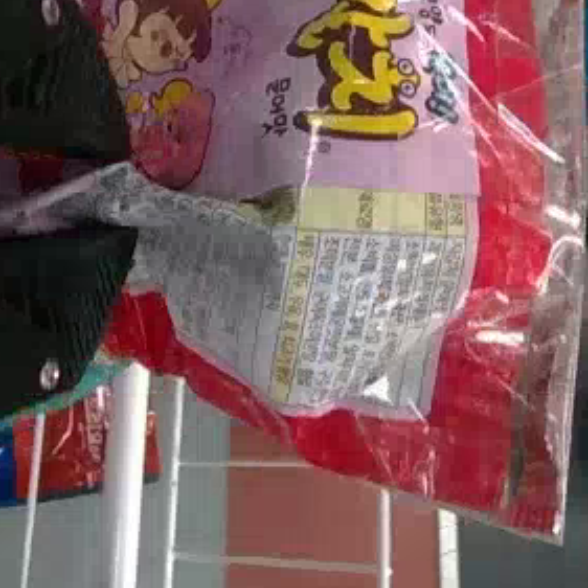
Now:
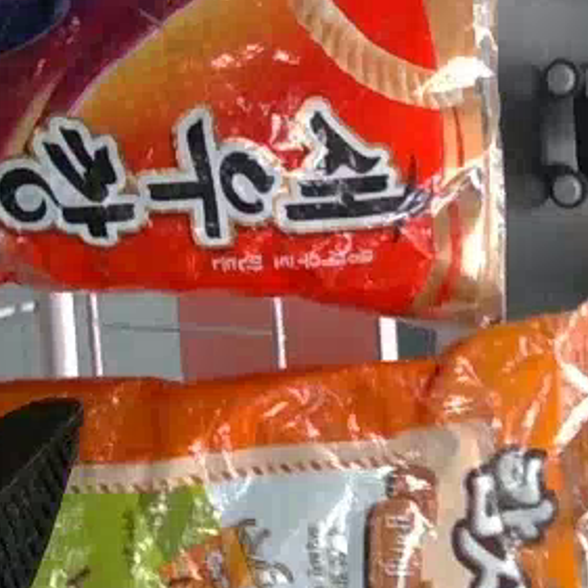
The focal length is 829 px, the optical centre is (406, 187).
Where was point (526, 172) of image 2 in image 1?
out of view
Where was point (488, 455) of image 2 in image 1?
out of view
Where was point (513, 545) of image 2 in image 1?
out of view
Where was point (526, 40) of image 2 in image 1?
out of view
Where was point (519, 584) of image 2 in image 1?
out of view
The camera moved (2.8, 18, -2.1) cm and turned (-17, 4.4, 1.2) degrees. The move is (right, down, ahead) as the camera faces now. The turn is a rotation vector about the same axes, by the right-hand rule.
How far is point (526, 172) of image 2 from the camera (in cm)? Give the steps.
Same point in image 1: out of view, so can't triangulate
Depth ≈ 364.7 cm
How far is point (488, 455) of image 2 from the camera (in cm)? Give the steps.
Same point in image 1: out of view, so can't triangulate
Depth ≈ 20.6 cm
